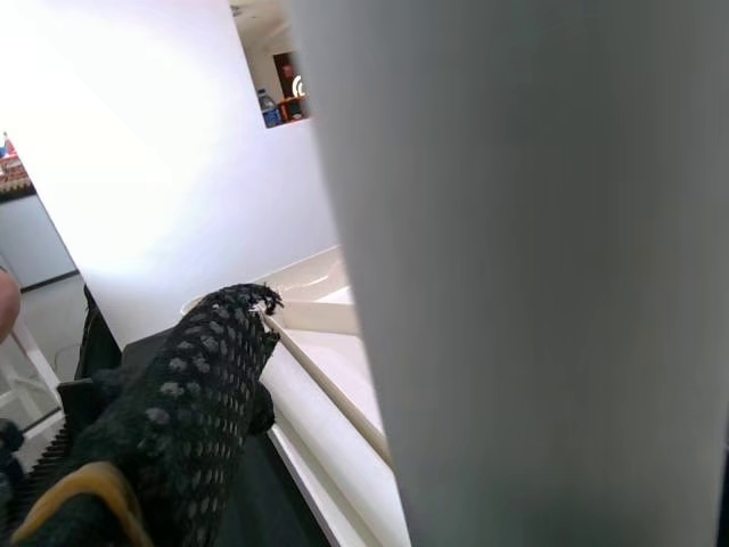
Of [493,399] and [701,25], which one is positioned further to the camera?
[493,399]

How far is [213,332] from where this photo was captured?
89 mm

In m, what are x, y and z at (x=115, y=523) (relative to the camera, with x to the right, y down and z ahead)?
(-0.035, 0.036, 0.065)

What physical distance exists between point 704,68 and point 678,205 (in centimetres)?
1.5

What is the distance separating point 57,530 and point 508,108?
0.362ft

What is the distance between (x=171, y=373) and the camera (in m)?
0.074

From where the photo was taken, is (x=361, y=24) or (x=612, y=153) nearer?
(x=612, y=153)

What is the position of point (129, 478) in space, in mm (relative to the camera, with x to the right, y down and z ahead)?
(-35, 31, 69)

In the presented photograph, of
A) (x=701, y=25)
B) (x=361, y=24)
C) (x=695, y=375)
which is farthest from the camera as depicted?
(x=361, y=24)

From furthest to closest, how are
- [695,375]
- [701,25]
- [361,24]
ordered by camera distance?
[361,24]
[695,375]
[701,25]

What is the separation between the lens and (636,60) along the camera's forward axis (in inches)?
1.44

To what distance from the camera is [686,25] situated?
0.035 metres

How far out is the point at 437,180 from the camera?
0.182 feet

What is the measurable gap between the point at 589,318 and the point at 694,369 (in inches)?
0.78

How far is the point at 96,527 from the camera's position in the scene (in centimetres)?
6.5

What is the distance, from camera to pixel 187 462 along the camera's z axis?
7.4 centimetres

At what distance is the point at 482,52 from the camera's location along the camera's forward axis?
0.068 m

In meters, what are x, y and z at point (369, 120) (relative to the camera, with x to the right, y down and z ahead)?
(0.001, -0.026, 0.082)

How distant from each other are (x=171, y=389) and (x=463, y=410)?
4.7cm

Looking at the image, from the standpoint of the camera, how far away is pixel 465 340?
6.3 centimetres

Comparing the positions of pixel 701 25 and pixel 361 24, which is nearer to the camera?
pixel 701 25

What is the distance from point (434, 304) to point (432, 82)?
3.6 centimetres
